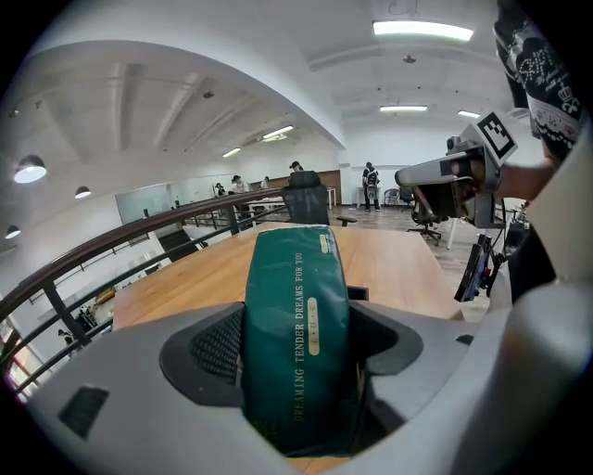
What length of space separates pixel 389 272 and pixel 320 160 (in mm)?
5542

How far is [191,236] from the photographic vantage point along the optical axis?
191.48 inches

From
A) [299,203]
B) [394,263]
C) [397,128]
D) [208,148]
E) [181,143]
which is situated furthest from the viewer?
[208,148]

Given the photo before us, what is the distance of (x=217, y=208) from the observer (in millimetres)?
941

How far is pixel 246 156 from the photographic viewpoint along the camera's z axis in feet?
19.471

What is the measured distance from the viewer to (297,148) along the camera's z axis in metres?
5.081

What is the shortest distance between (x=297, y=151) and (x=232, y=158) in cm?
339.7

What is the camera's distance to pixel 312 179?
1.401m

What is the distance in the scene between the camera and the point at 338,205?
5.525 metres

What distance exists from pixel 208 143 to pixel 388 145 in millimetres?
6850

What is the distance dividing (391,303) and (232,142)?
6914 mm

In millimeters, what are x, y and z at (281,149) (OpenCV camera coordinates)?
(-610, -3590, 5313)

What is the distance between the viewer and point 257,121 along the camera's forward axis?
3.767 m

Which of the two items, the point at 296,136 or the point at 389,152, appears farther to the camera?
the point at 296,136

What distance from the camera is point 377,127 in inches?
142.70

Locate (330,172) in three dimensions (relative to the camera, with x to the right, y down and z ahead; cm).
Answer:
(135.7, -249.5, 514.3)

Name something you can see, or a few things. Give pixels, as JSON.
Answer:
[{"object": "green packet", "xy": [296, 298]}]

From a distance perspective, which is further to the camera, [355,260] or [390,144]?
[390,144]
